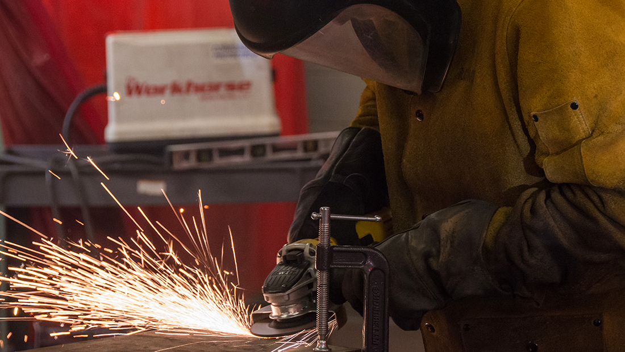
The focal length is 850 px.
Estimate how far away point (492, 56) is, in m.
1.326
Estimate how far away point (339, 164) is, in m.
1.575
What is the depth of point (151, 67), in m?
2.397
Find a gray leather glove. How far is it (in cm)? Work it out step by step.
Location: (433, 264)
Endpoints: (360, 311), (496, 209)
Size in the image = √((496 - 360)² + (311 - 209)²) = 170 px
True size ≈ 25.9 cm
Depth = focal length · true size / size in the image = 850 · 25.9 / 170 = 129.5 cm
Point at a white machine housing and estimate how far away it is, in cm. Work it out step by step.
Location: (186, 88)
Endpoints: (108, 87), (272, 91)
Size in the image = √((272 - 108)² + (91 - 87)²) = 164 px
True size ≈ 46.1 cm
Depth = focal length · true size / size in the image = 850 · 46.1 / 164 = 238.9 cm
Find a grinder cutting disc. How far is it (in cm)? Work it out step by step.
Location: (279, 325)
Endpoints: (251, 324), (316, 323)
Size in the image = √((316 - 251)² + (324 - 323)²) = 65 px
True size ≈ 10.8 cm
Depth = focal length · true size / size in the image = 850 · 10.8 / 65 = 141.2 cm
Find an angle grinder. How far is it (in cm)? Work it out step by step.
Location: (291, 294)
Endpoints: (279, 335), (306, 243)
Size in the image = √((306 - 279)² + (335 - 243)²) = 96 px
True size ≈ 16.2 cm
Depth = focal length · true size / size in the image = 850 · 16.2 / 96 = 143.4 cm
